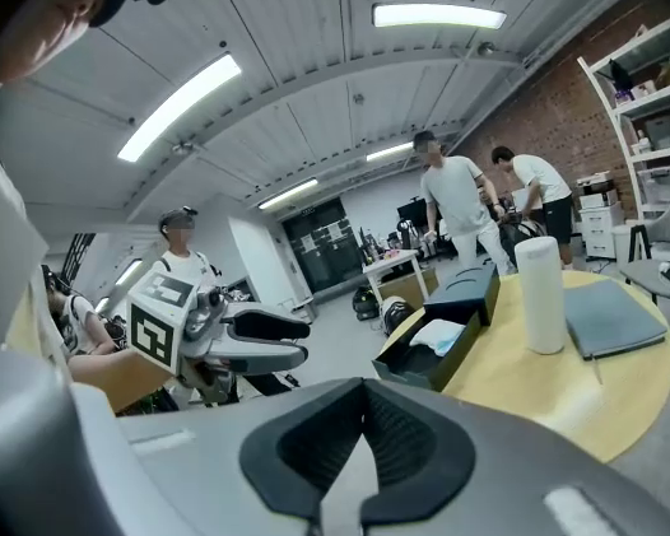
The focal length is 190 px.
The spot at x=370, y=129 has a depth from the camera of 2.98 metres.
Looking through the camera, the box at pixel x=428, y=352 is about 0.32 metres away.
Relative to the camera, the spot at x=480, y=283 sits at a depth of 0.38 metres.
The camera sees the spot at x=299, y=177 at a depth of 3.72 metres.
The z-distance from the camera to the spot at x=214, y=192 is 3.14 metres.
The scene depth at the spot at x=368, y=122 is 2.79 metres.
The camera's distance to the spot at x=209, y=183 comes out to 2.83 metres.
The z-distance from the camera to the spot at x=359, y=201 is 4.66 metres.
